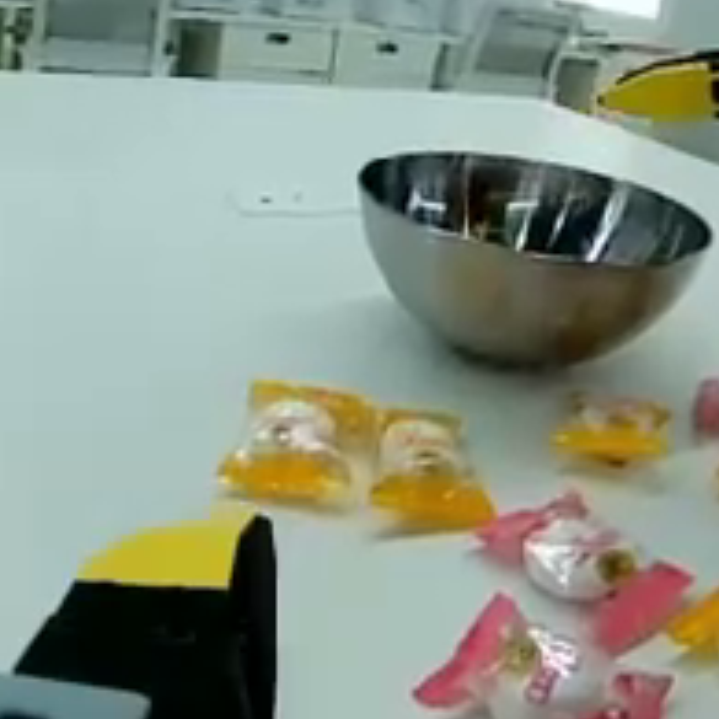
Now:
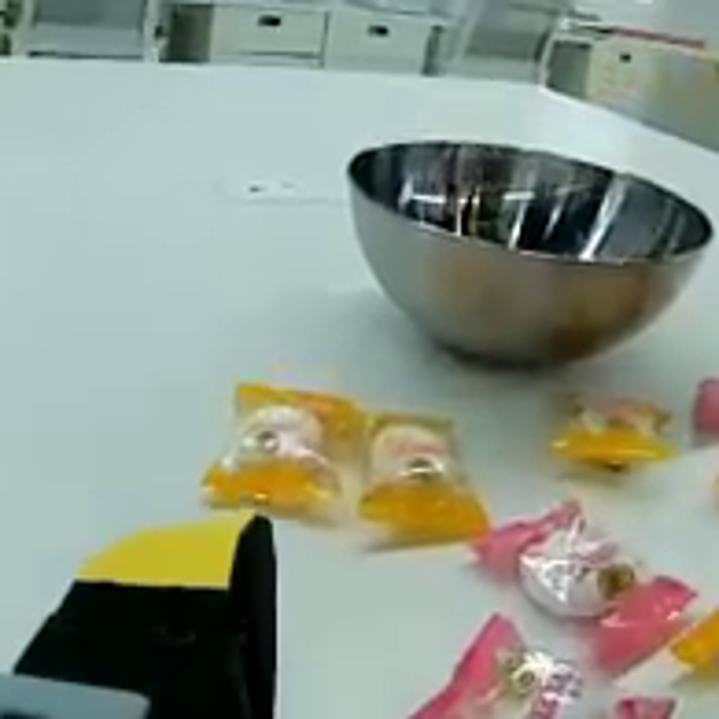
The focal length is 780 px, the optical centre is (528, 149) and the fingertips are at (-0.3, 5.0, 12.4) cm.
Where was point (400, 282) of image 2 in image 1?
[408, 285]
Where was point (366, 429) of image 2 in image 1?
[376, 423]
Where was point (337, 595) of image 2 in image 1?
[345, 580]
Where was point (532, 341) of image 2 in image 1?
[536, 342]
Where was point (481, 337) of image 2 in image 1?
[487, 338]
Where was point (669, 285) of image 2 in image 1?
[669, 288]
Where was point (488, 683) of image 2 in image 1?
[491, 657]
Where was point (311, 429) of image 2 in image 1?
[323, 423]
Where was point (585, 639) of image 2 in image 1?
[585, 619]
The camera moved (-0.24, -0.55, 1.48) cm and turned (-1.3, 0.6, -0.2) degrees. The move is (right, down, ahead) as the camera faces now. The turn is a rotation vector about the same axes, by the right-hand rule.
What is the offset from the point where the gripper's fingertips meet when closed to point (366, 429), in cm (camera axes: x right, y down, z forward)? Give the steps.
Match in image 1: (376, 423)
Lens distortion: noticeable, but triangulation still works here
Without the rotation = (376, 423) rotated by (1.3, -0.6, 0.2) degrees = (368, 403)
Disparity in y = 403 − 429 = -26 px
Pixels from centre = 403 − 149 = 254 px
Depth = (focal length × move down − pixels from centre × move ahead) ÷ disparity = (780 × (-0.55) − 254 × 1.48) ÷ (-26) = (-429 − 375.92) ÷ (-26) = -804.92 ÷ (-26) = 31.0 cm
Right of the camera ≈ -6.8 cm
Down from the camera ≈ 11.8 cm
From the fingertips = (right, down, depth) − fingertips = (-6.8, 11.8, 31.0) − (-0.3, 5.0, 12.4) = (-6.5, 6.8, 18.6) cm
Would closing now pinch that exact spot? no
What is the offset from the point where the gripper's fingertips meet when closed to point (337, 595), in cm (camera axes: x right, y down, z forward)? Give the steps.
Match in image 1: (345, 580)
Lens distortion: too large to triangulate
Depth by eye ≈ 22.4 cm
Right of the camera ≈ -6.4 cm
Down from the camera ≈ 14.9 cm
From the fingertips = (right, down, depth) − fingertips = (-6.4, 14.9, 22.4) − (-0.3, 5.0, 12.4) = (-6.1, 9.9, 10.0) cm
Would closing now pinch that exact spot? no
